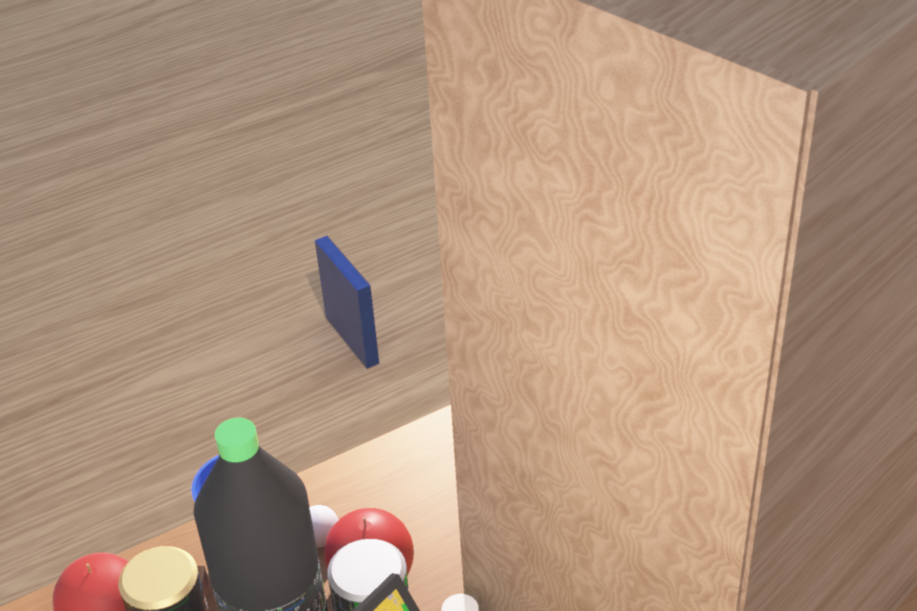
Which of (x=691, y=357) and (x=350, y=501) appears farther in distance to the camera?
(x=350, y=501)

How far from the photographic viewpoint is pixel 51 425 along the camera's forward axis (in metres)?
2.820

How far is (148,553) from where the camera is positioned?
3.873 feet

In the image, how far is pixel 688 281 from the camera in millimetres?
790

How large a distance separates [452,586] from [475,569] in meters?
0.133

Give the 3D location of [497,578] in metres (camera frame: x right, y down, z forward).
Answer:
(0.032, 0.225, 1.144)

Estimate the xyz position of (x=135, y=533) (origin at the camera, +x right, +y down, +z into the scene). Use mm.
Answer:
(-604, 426, 2593)

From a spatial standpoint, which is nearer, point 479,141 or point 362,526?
point 479,141

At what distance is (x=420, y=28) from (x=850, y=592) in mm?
3071

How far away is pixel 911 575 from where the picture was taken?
1235 millimetres

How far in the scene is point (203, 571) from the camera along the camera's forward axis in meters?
1.288

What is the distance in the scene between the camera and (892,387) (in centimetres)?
95.2

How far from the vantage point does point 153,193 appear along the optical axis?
11.211 feet

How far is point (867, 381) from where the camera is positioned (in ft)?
2.974

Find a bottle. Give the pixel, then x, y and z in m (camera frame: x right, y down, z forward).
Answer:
[257,529], at (-0.150, 0.167, 1.036)

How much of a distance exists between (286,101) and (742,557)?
9.767 feet

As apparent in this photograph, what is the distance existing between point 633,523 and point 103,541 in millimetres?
1824
